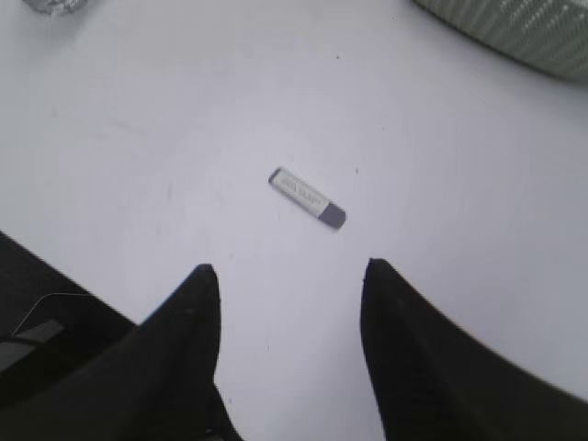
the small grey block eraser at (308,197) max extent (metres) = 0.066
estimated width of the small grey block eraser at (308,197) (metres) = 0.017
the small grey block eraser at (308,197) depth estimate (metres) = 0.332
